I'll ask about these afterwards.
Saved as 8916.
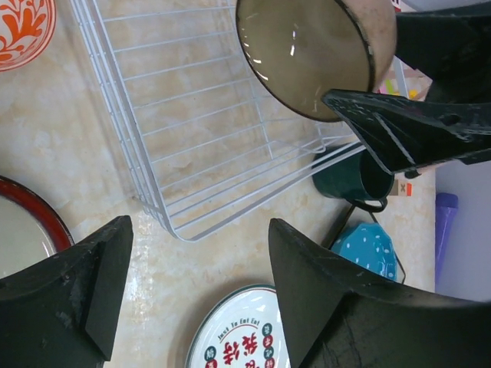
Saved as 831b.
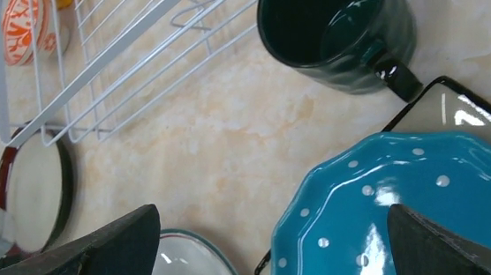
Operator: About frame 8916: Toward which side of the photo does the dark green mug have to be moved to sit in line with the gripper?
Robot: left
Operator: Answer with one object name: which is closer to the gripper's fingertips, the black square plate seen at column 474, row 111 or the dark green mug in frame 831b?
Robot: the black square plate
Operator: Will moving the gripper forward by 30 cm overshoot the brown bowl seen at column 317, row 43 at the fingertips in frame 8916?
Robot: yes
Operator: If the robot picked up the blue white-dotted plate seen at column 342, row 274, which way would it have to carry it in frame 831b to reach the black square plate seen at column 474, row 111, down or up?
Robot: up
